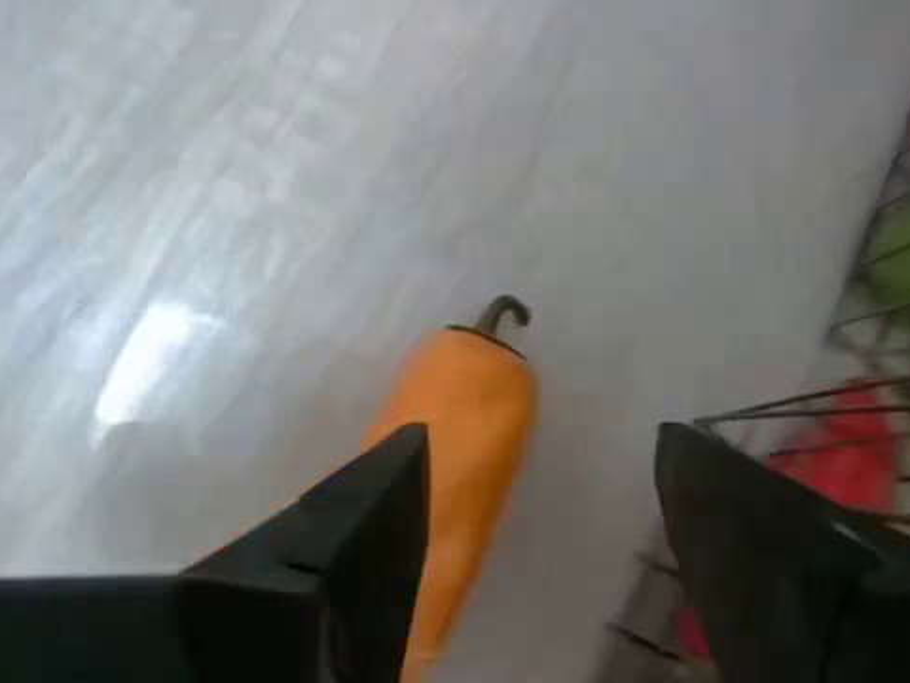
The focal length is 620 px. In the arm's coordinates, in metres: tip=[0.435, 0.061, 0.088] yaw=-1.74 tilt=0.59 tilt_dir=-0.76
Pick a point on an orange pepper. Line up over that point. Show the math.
Orange pepper: at (459, 443)
Going straight down, the gripper lands at: (458, 447)
Offset right in the picture ≈ 0.001 m
Offset up in the picture ≈ 0.001 m
Picture right, in the arm's axes = (cos(yaw), sin(yaw)) = (cos(-1.74), sin(-1.74)) = (-0.168, -0.986)
Picture up, in the arm's axes = (-sin(yaw), cos(yaw)) = (0.986, -0.168)
Move = offset right × picture right + offset up × picture up = 0.001 × (-0.168, -0.986) + 0.001 × (0.986, -0.168) = (0.001, -0.001) m
Target = tip + move = (0.435, 0.061) + (0.001, -0.001) = (0.436, 0.060) m
Length of the move = √(0.001² + (-0.001)²) = 0.001 m
Lined up before the move (within 0.02 m)? 0.001 < 0.02, so yes
